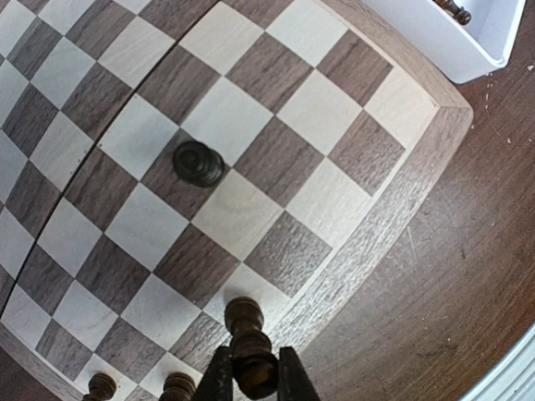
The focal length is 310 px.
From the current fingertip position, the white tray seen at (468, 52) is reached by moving 12 cm to the right, 11 cm up and 9 cm forward.
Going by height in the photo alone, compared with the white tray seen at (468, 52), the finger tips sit lower.
